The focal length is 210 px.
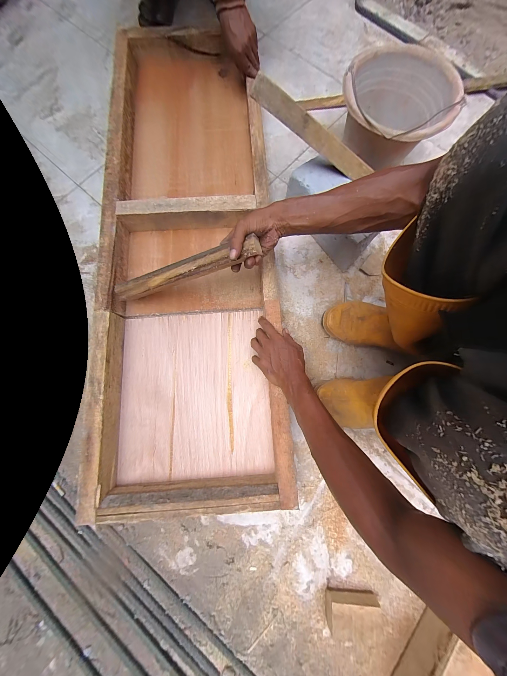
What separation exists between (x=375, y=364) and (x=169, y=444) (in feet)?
1.685

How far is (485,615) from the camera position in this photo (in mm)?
127

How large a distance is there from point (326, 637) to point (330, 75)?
1462 mm

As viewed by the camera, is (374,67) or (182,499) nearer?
(182,499)

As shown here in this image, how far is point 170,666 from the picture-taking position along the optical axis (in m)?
0.406

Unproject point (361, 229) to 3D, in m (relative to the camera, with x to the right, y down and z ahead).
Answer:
(0.185, -0.185, 0.366)

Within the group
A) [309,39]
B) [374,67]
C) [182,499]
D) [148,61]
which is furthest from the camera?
[309,39]

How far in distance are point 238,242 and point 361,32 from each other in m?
1.004

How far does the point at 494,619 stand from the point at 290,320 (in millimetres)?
461

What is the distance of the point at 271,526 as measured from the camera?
1.491ft

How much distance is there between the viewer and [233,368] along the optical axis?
19.64 inches

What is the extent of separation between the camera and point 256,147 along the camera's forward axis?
54.4 centimetres

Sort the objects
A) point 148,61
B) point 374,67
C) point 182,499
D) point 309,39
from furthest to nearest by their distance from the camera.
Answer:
1. point 309,39
2. point 148,61
3. point 374,67
4. point 182,499

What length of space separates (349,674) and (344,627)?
112 mm

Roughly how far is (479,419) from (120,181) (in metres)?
0.771

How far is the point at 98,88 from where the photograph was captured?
0.708 m

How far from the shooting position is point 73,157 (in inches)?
24.81

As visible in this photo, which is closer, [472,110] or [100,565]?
[100,565]

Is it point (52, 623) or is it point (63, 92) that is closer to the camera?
point (52, 623)

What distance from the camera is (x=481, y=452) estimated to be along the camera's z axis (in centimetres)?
12.0

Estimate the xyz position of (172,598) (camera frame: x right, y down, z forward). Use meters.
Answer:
(-0.161, 0.517, 0.424)

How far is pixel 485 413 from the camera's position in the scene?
0.134 m

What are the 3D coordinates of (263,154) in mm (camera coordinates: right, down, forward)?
(27, -472, 550)
